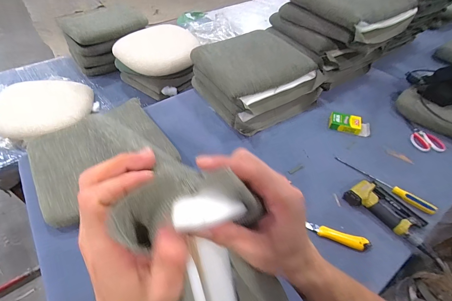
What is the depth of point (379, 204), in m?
0.70
